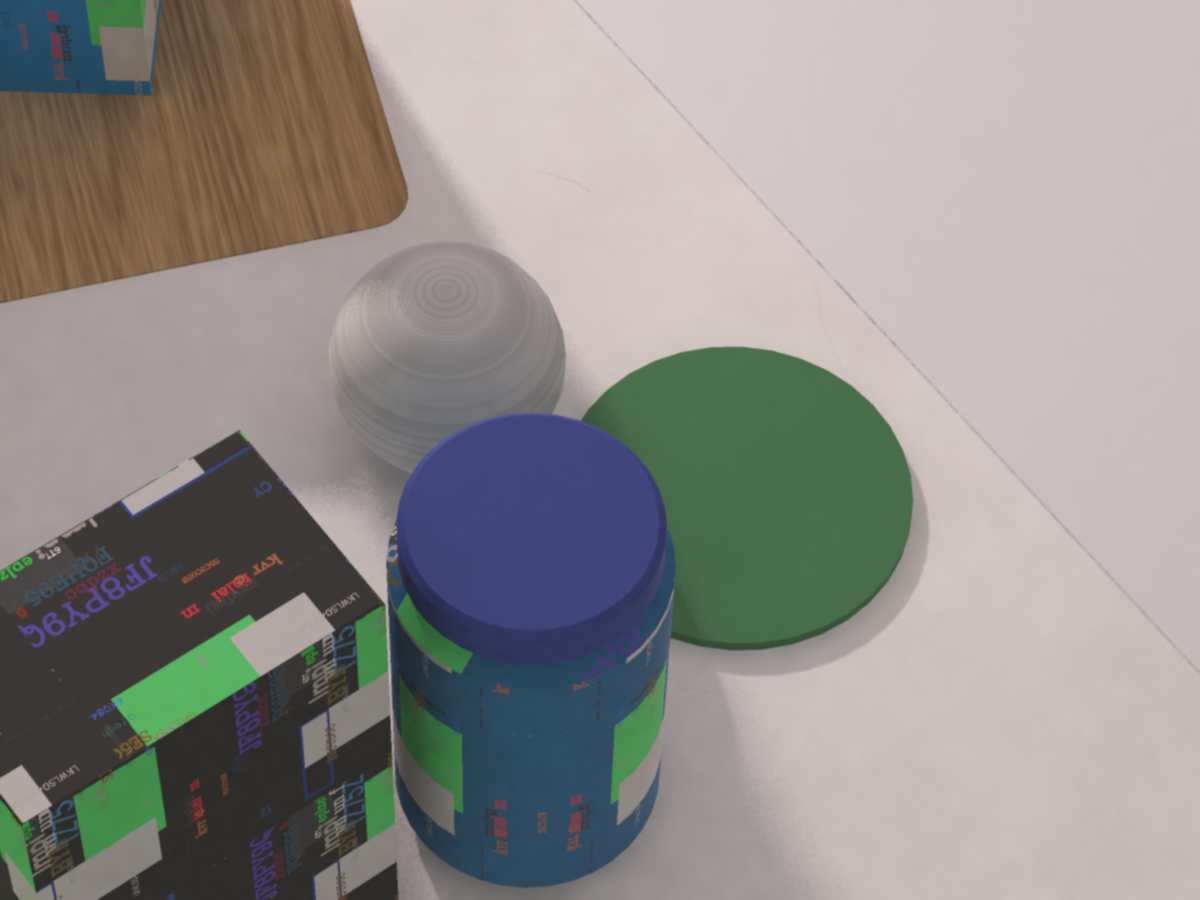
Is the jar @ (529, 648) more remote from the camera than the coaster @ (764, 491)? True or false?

False

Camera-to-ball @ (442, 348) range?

104.4 centimeters.

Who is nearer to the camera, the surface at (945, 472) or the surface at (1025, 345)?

The surface at (945, 472), it seems.

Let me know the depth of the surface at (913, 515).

It's about 109.2 centimeters away.

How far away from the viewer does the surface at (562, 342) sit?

Its depth is about 107.2 centimeters.

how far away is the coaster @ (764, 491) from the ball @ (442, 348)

Close to 10.9 centimeters.

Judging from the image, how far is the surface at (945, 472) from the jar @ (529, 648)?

Estimated: 22.0 centimeters.

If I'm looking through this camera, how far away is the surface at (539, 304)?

Around 106.4 centimeters.

